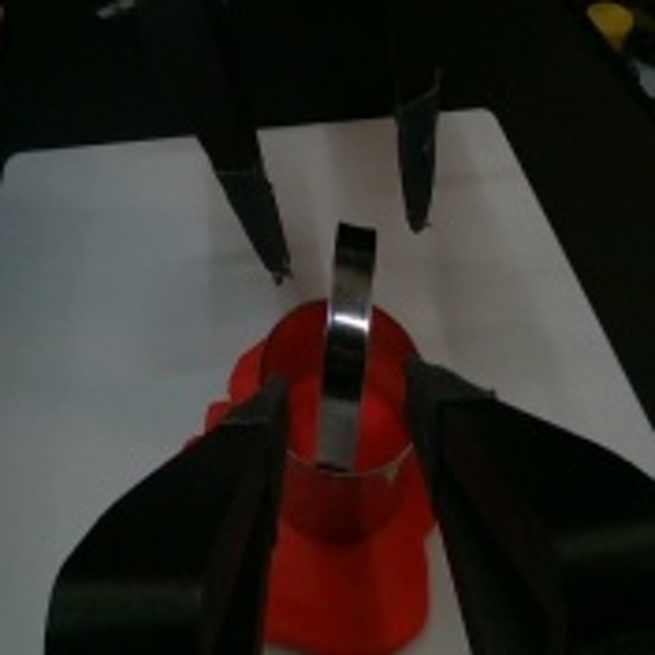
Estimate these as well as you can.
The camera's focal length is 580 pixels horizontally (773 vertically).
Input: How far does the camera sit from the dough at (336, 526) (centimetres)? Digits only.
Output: 18.5
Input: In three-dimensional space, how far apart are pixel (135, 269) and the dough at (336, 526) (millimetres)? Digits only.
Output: 131
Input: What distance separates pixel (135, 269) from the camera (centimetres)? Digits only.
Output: 25.7
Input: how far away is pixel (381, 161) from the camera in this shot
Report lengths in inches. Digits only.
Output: 11.9
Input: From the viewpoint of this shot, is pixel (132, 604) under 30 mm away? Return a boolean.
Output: false
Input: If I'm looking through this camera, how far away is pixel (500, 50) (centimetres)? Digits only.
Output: 37.1
